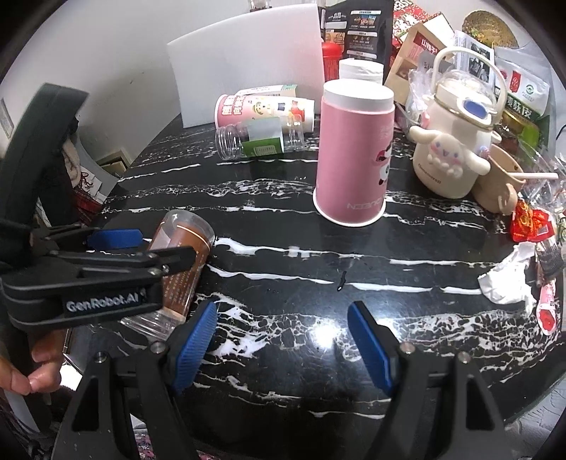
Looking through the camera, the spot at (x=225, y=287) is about 210 mm away.
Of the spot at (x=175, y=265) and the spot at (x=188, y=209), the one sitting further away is the spot at (x=188, y=209).
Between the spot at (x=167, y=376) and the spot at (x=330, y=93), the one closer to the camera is the spot at (x=167, y=376).
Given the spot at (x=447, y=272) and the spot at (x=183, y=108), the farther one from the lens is the spot at (x=183, y=108).
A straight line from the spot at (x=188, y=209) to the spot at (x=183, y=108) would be 344 mm long.
